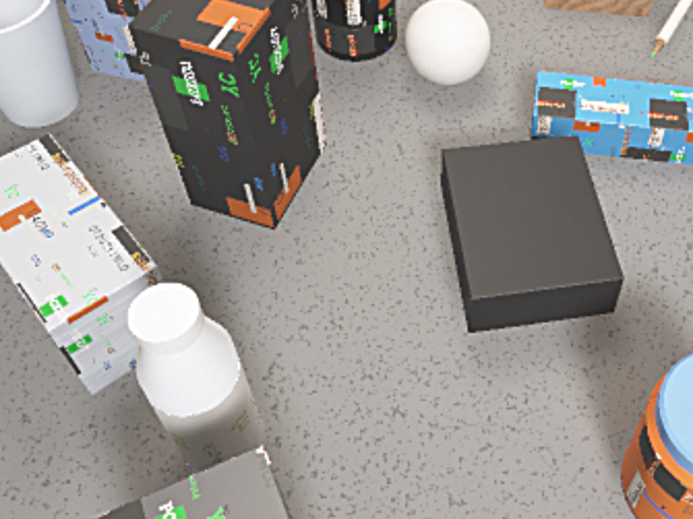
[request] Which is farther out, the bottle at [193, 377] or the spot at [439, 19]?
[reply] the spot at [439, 19]
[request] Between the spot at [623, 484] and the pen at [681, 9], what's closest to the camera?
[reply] the spot at [623, 484]
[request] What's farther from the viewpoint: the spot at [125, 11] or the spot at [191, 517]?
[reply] the spot at [125, 11]
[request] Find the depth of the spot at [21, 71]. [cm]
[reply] about 64 centimetres
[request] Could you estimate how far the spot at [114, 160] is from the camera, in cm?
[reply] about 67 centimetres
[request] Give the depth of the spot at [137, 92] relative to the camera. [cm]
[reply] about 70 centimetres
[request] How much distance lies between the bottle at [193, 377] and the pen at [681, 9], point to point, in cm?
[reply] about 52 centimetres
